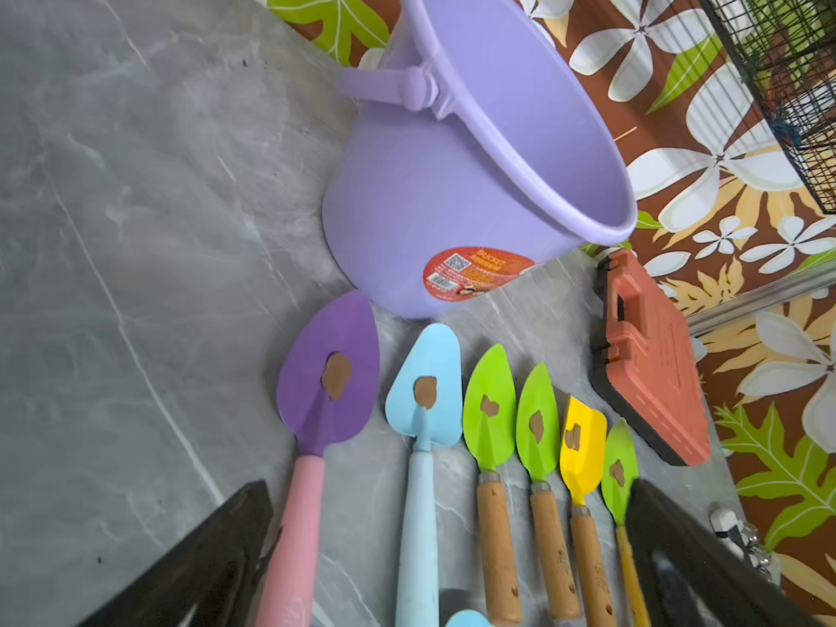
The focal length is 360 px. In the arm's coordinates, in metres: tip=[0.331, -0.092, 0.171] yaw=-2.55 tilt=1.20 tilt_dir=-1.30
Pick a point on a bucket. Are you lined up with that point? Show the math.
Bucket: at (405, 201)
Spot straight below the gripper: (259, 540)
Error right in the picture ≈ 0.009 m
Error up in the picture ≈ 0.158 m
Picture right, in the arm's axes = (cos(yaw), sin(yaw)) = (cos(-2.55), sin(-2.55)) = (-0.830, -0.558)
Picture up, in the arm's axes = (-sin(yaw), cos(yaw)) = (0.558, -0.830)
Move = error right × picture right + error up × picture up = 0.009 × (-0.830, -0.558) + 0.158 × (0.558, -0.830) = (0.081, -0.136) m
Target = tip + move = (0.331, -0.092) + (0.081, -0.136) = (0.412, -0.228) m
Length of the move = √(0.081² + (-0.136)²) = 0.158 m
Lined up (within 0.02 m)? 0.158 ≥ 0.02, so no
